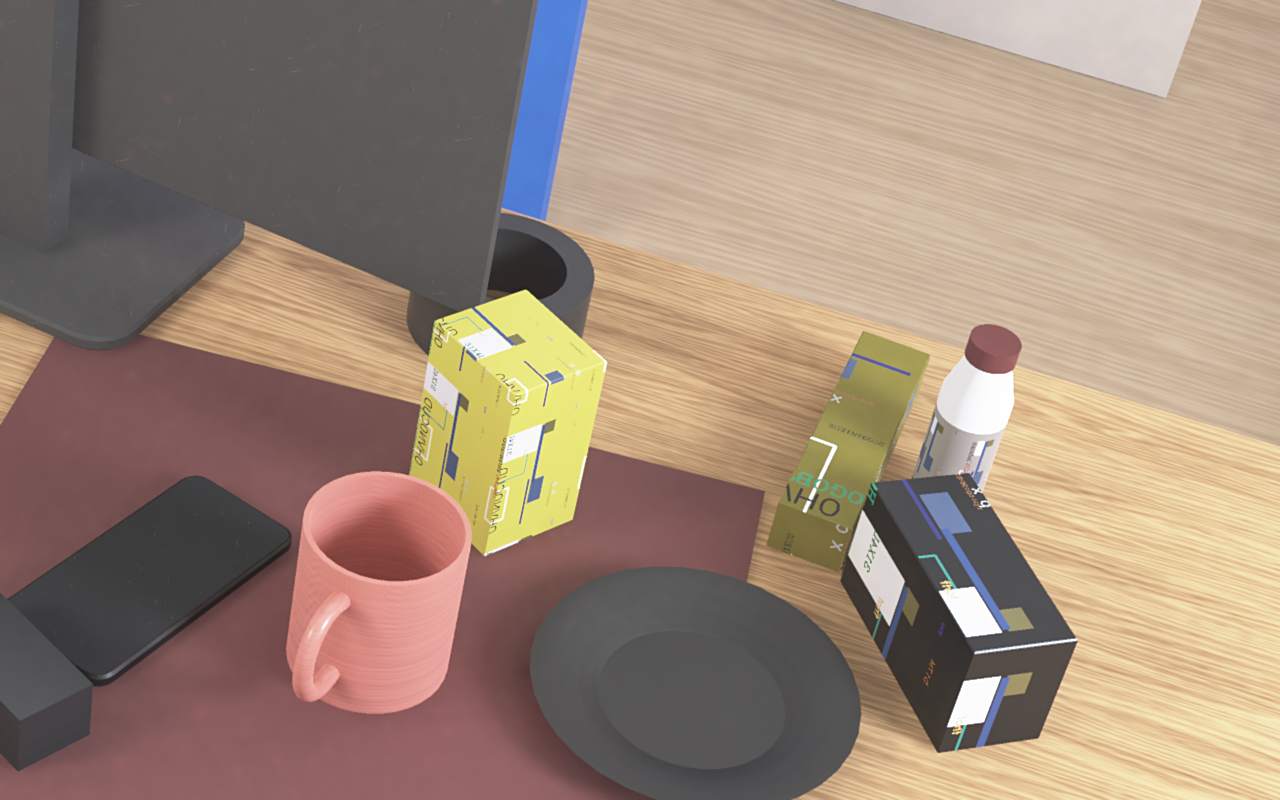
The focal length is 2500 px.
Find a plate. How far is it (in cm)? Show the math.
Pixel: (695, 686)
Edge pixels: (532, 683), (855, 683)
Size in pixels = 855 - 532 = 323 px
Real size ≈ 17.6 cm
Depth = focal length × real size / size in pixels = 2500 × 17.6 / 323 = 136.2 cm
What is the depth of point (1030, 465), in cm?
154.4
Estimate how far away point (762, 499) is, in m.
1.468
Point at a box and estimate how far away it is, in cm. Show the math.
Pixel: (848, 451)
Edge pixels: (812, 434), (885, 466)
Size in pixels = √((885 - 812)² + (466 - 434)²) = 80 px
Real size ≈ 4.7 cm
Depth = focal length × real size / size in pixels = 2500 × 4.7 / 80 = 146.9 cm
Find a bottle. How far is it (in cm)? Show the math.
Pixel: (972, 408)
Edge pixels: (951, 474), (1000, 326)
Size in pixels = √((1000 - 951)² + (474 - 326)²) = 156 px
Real size ≈ 9.3 cm
Depth = focal length × real size / size in pixels = 2500 × 9.3 / 156 = 149.0 cm
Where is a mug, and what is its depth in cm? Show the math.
Pixel: (369, 619)
Edge pixels: (361, 712), (395, 473)
Size in pixels = √((395 - 361)² + (712 - 473)²) = 241 px
Real size ≈ 12.4 cm
Depth = focal length × real size / size in pixels = 2500 × 12.4 / 241 = 128.6 cm
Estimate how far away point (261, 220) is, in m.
1.460
